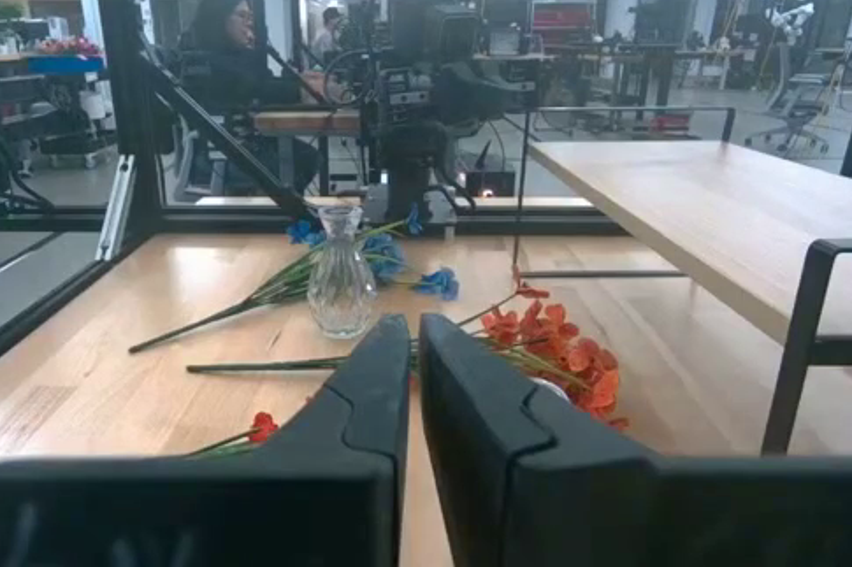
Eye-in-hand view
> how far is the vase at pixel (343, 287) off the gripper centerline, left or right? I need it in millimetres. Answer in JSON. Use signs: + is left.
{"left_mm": 29}
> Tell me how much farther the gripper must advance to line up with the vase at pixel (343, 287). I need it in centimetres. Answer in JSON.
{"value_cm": 34.9}
